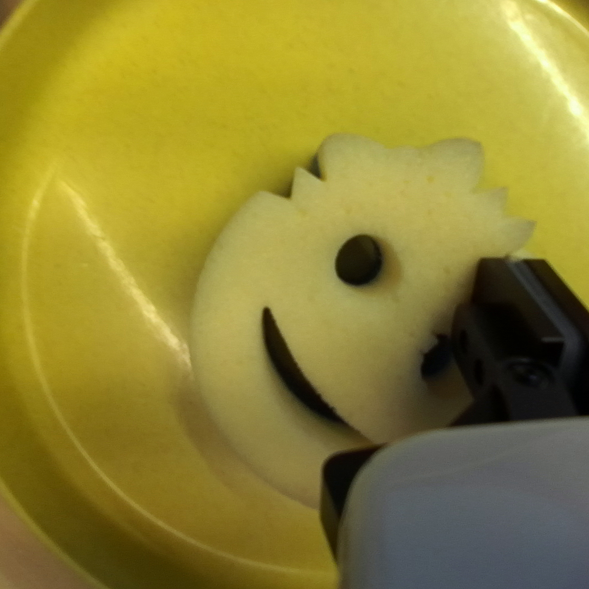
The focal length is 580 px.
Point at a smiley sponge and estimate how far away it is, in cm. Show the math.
Position in the image: (311, 251)
Edge pixels: (212, 418), (504, 189)
Apparent span = sqrt((504 - 212)^2 + (418 - 189)^2) = 371 px
Physical span: about 9.9 cm
Distance = focal length * physical span / apparent span = 580 * 9.9 / 371 = 15.5 cm
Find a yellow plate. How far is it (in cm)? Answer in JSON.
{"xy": [104, 142], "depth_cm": 18.3}
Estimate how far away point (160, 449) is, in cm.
20.0
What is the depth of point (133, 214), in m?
0.187
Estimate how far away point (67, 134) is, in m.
0.183
